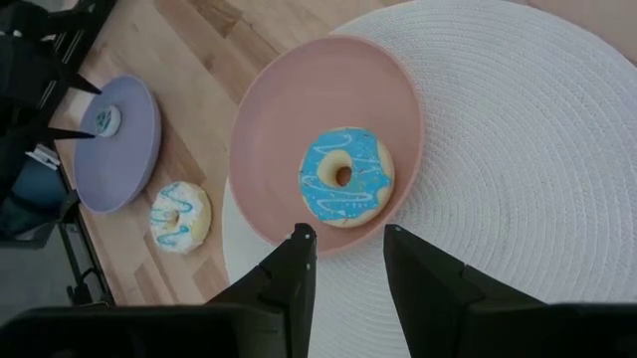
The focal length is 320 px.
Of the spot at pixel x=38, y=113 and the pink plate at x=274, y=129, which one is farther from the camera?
spot at pixel x=38, y=113

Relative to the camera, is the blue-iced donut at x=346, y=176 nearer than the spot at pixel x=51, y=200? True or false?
True

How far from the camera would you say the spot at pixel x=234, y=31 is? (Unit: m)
0.395

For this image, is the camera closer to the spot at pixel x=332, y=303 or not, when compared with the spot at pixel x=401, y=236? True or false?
False

